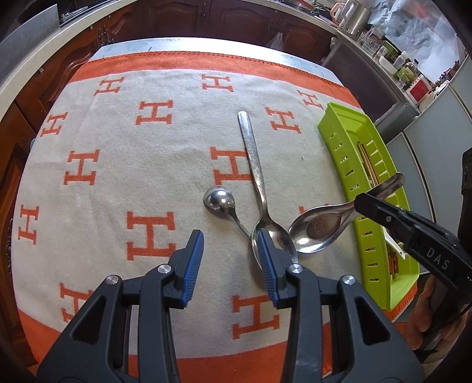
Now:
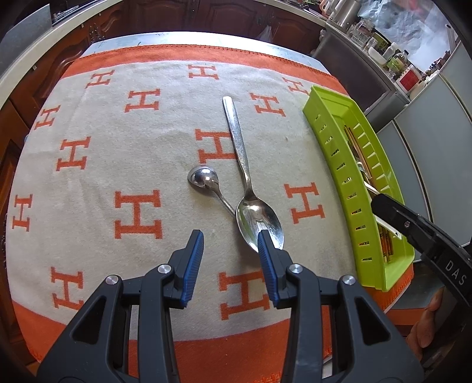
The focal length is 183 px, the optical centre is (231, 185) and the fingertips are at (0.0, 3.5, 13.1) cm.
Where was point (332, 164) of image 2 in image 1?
[345, 184]
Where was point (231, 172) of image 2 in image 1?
[247, 194]
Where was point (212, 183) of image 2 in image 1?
[228, 206]
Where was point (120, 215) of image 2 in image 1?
[132, 237]
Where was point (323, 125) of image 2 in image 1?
[339, 144]
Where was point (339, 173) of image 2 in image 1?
[353, 194]
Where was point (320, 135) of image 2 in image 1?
[335, 154]
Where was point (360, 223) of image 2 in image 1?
[370, 245]
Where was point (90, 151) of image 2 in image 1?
[100, 166]
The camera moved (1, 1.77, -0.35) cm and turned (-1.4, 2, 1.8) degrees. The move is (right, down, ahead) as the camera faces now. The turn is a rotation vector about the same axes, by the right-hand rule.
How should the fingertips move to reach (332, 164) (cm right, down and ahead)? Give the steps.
Match in image 1: (345, 184)
Lens distortion: too large to triangulate
Depth ~ 21.8 cm
Right of the camera ~ 13.6 cm
Down from the camera ~ -2.9 cm
From the fingertips = (right, down, depth) - fingertips = (13.6, -2.9, 21.8) - (0.0, 3.5, 13.1) = (13.6, -6.4, 8.7) cm
Between the fingers? no
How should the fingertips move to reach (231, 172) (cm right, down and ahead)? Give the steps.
Match in image 1: (247, 194)
Lens distortion: small
Without the rotation = (247, 194) rotated by (1.4, -2, -1.8) degrees = (241, 189)
Shift in y = 189 - 172 = 17 px
Pixels from centre = 189 - 185 = 4 px
Depth = (focal length * move down - pixels from centre * move ahead) / shift = (183 * 1.77 - 4 * (-0.35)) / 17 = (323.91 - (-1.4)) / 17 = 325.31 / 17 = 19.1 cm
Right of the camera = (x - centre x) * depth / focal length = (231 - 231) * 19.1 / 183 = 0.0 cm
Down from the camera = (y - centre y) * depth / focal length = (172 - 185) * 19.1 / 183 = -1.4 cm
From the fingertips = (right, down, depth) - fingertips = (0.0, -1.4, 19.1) - (0.0, 3.5, 13.1) = (0.0, -4.9, 6.0) cm
Between the fingers? no
